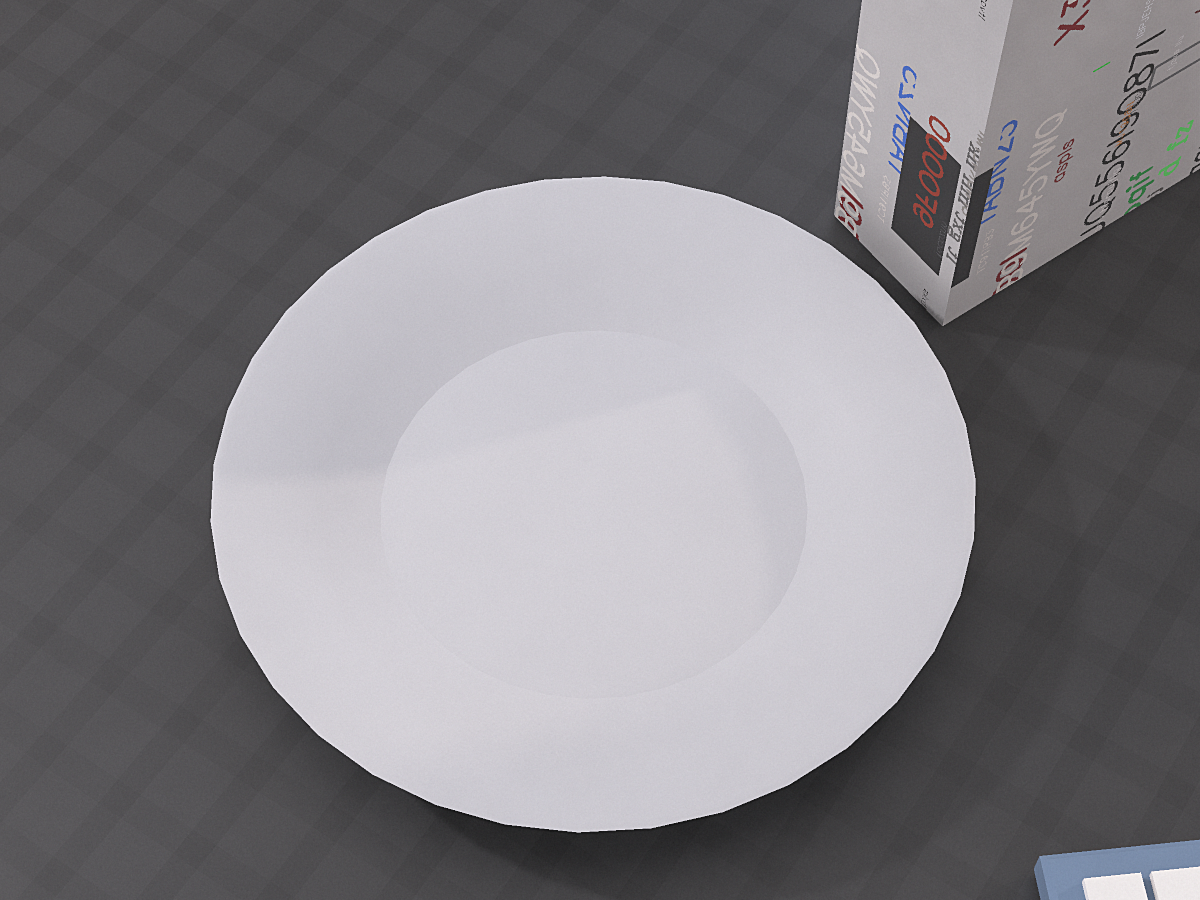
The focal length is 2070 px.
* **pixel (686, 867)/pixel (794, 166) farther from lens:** Pixel (794, 166).
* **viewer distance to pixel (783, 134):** 73.7 centimetres.
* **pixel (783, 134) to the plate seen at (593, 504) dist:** 16.9 centimetres.
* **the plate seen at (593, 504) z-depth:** 65.2 centimetres.
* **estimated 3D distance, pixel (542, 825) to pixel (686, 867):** 4.7 centimetres.
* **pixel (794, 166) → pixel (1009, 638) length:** 19.5 centimetres.
